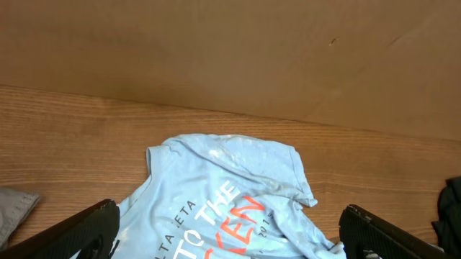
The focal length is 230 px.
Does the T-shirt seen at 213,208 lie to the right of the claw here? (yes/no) no
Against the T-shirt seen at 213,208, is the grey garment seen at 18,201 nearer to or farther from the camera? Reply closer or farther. closer
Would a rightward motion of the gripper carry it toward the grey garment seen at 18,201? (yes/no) no
